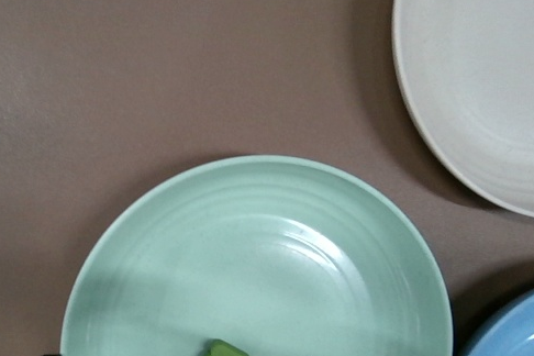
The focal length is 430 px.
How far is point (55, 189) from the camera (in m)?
0.221
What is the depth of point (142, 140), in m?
0.223
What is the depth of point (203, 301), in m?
0.227
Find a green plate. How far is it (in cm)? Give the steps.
Location: (277, 257)
Opposite edges: (64, 318), (449, 314)
Apparent size = √((449 - 64)² + (318 - 314)²) = 385 px
Real size ≈ 19.2 cm
Depth = focal length × real size / apparent size = 430 × 19.2 / 385 = 21.4 cm
